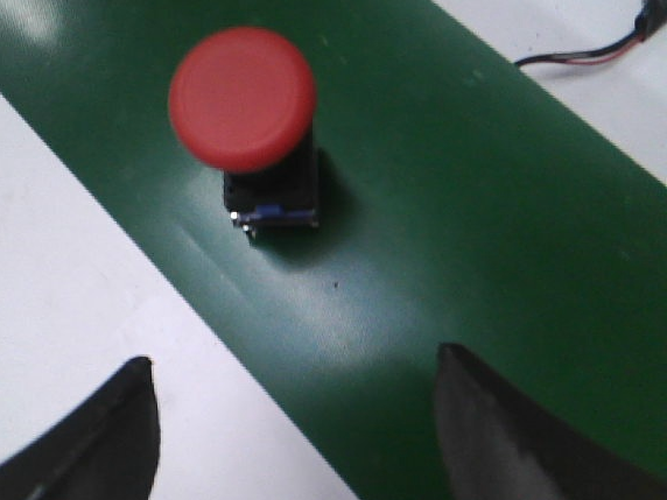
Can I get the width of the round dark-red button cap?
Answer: 3.6 centimeters
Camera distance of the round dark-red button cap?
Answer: 13.9 centimeters
